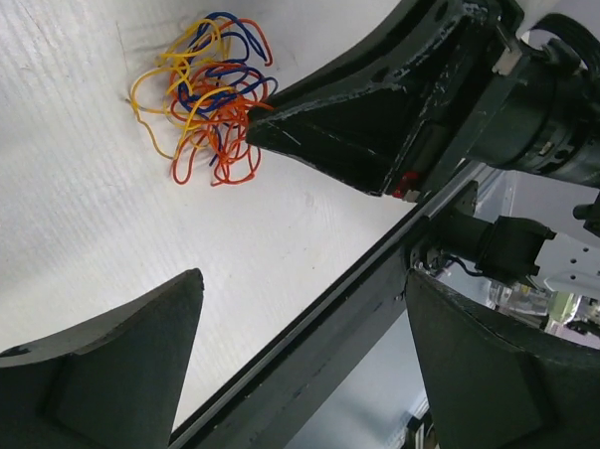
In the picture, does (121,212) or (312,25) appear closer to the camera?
(121,212)

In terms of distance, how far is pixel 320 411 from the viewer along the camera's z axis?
49.5 centimetres

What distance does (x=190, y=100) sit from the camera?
0.23m

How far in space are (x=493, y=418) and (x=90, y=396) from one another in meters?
0.08

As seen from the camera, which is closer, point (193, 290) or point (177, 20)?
point (193, 290)

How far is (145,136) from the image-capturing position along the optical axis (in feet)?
0.73

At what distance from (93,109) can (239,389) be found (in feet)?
0.92

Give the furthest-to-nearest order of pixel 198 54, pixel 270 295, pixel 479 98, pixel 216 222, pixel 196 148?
pixel 270 295, pixel 216 222, pixel 196 148, pixel 198 54, pixel 479 98

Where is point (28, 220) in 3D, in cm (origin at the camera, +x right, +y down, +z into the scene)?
(-13.5, -0.2, 19.5)

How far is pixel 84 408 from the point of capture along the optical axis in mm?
70

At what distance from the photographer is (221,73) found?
23.6 centimetres

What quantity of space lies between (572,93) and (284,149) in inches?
5.44

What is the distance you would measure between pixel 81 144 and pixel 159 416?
6.03 inches

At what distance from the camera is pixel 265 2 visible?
0.25 m

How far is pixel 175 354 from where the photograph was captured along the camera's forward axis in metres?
0.12

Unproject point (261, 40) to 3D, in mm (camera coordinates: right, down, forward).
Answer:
(-25, -120, 256)

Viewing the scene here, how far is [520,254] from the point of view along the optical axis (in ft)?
1.55

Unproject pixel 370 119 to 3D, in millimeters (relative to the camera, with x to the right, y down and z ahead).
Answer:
(33, -49, 185)

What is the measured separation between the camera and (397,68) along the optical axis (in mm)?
161

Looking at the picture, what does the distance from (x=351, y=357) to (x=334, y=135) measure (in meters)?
0.38

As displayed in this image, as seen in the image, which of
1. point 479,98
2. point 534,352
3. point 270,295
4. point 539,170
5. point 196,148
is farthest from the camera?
point 270,295

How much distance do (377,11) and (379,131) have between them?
195 millimetres

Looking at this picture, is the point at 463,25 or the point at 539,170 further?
the point at 539,170
